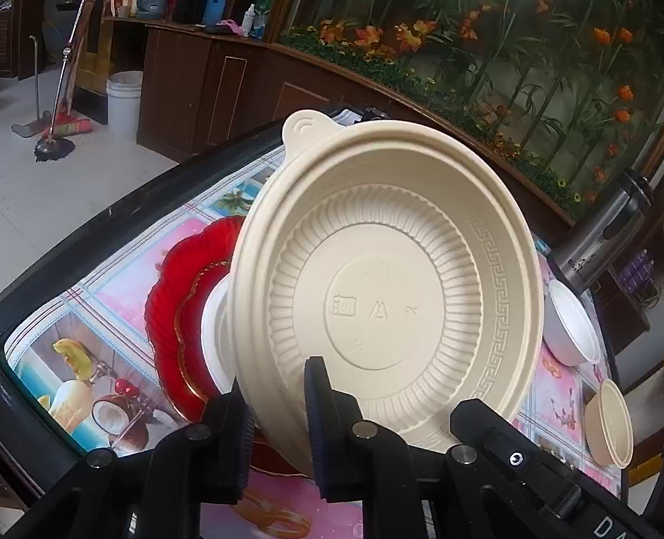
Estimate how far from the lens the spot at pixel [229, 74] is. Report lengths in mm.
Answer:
1264
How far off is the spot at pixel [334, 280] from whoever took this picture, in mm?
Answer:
147
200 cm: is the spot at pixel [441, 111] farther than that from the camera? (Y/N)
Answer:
N
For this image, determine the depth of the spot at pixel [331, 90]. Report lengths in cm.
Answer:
128
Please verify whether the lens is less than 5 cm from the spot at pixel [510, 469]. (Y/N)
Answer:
N
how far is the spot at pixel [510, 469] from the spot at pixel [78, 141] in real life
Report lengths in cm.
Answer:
215
